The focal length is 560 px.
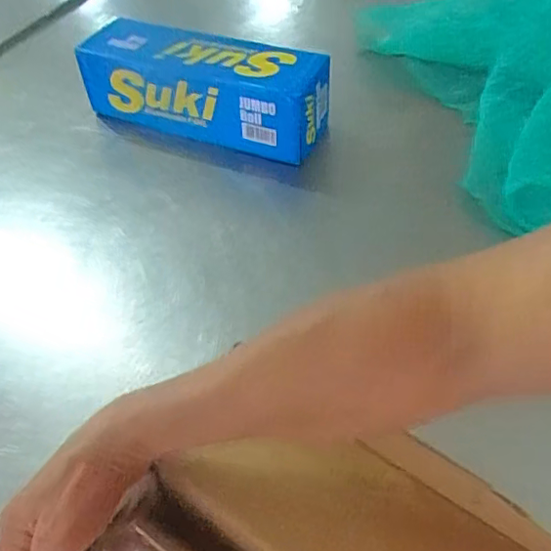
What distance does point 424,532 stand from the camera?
37.7 cm

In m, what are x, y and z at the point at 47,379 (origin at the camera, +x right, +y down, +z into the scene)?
(-0.235, 0.107, 0.582)

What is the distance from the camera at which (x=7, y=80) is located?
85.3cm

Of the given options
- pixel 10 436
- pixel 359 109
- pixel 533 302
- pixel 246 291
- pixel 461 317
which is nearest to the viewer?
pixel 533 302

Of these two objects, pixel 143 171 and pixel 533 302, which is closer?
pixel 533 302

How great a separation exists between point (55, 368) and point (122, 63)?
0.424 m

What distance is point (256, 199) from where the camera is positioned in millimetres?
731

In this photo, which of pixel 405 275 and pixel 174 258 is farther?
pixel 174 258

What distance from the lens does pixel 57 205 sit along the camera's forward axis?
742mm

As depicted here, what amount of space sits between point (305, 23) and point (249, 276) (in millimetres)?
630

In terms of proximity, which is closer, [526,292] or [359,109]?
[526,292]

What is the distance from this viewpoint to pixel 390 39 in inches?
35.92

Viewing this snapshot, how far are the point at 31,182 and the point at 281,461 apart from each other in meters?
0.551

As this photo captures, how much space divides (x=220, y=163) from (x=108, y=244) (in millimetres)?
197

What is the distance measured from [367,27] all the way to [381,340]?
2.390 ft

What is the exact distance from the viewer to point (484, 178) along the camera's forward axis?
709 millimetres

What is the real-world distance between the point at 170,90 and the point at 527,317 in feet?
2.055

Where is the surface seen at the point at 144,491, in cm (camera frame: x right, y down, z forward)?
(-9.7, 16.0, 41.6)

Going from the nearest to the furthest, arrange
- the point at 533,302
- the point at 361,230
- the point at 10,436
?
1. the point at 533,302
2. the point at 10,436
3. the point at 361,230

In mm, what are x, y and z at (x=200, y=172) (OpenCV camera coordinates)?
(-102, -141, 770)

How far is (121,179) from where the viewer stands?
76.5 centimetres

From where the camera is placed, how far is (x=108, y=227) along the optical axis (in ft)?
2.362

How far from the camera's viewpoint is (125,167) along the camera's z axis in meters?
0.779
